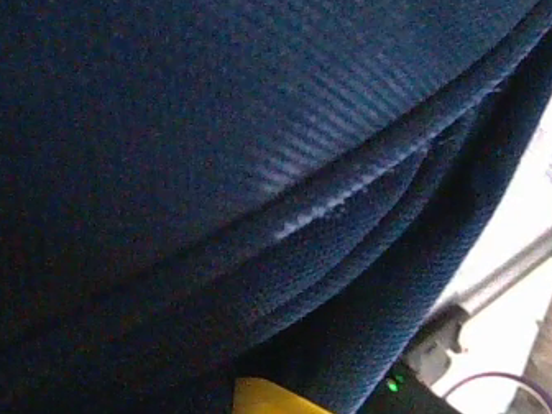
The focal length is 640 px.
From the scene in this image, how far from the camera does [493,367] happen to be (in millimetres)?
641

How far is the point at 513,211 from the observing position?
0.485 m

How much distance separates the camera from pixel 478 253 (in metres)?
0.474

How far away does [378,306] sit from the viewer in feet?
0.345

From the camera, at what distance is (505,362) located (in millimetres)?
665

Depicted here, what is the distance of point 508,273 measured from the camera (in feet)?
1.778
